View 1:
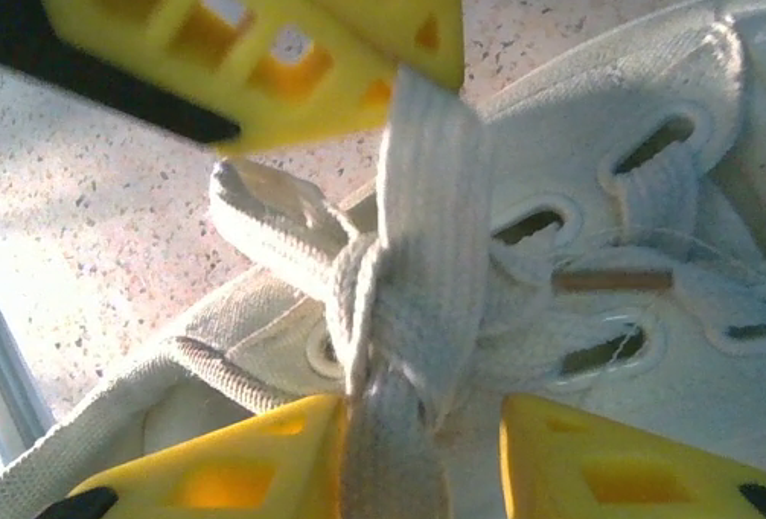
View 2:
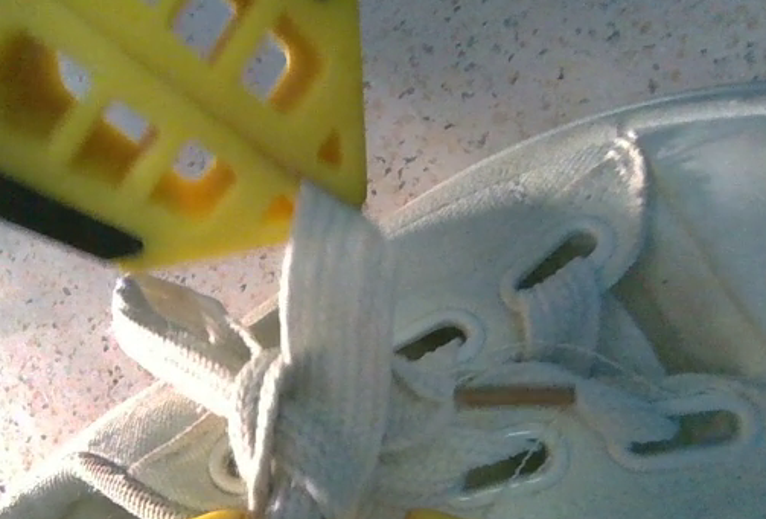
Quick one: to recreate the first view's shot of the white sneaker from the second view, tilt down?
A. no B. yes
B
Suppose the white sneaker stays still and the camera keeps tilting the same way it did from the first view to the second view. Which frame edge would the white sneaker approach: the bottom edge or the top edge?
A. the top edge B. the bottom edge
B
